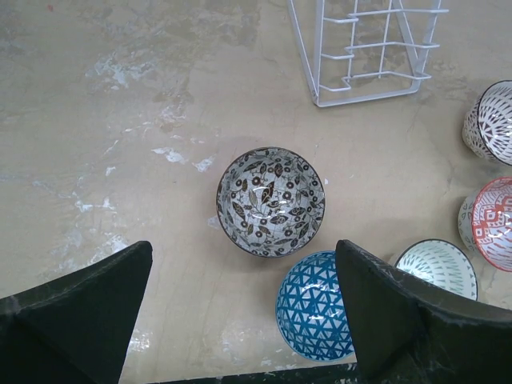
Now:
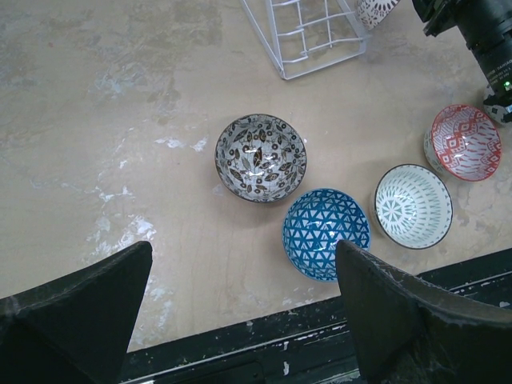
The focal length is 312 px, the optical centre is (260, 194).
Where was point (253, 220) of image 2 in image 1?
[247, 264]
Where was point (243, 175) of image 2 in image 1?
[247, 211]
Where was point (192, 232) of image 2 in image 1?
[175, 265]
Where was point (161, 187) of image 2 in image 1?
[149, 206]
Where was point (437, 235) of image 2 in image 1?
hidden
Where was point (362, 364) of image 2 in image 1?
on the gripper
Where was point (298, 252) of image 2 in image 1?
[291, 312]
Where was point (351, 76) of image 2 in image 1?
[394, 114]
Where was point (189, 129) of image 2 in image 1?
[195, 143]
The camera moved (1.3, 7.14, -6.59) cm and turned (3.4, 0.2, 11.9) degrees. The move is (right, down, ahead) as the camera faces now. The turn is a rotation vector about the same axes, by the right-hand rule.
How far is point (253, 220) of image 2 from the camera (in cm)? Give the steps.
In image 1: (247, 264)
Lens distortion: small
Without the rotation = (247, 264) rotated by (-3.4, -0.2, -11.9) degrees = (263, 285)
Disparity in y = 285 - 220 = 65 px
Pixels from centre = 285 - 194 = 91 px
Depth = (focal length * move down - pixels from centre * move ahead) / disparity = (312 * 7.14 - 91 * (-6.59)) / 65 = (2227.68 - (-599.69)) / 65 = 2827.37 / 65 = 43.5 cm
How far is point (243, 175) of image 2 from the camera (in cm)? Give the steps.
In image 1: (247, 211)
Lens distortion: small
Without the rotation = (247, 211) rotated by (-3.4, -0.2, -11.9) degrees = (252, 232)
Disparity in y = 232 - 175 = 57 px
Pixels from centre = 232 - 194 = 38 px
Depth = (focal length * move down - pixels from centre * move ahead) / disparity = (312 * 7.14 - 38 * (-6.59)) / 57 = (2227.68 - (-250.42)) / 57 = 2478.1 / 57 = 43.5 cm
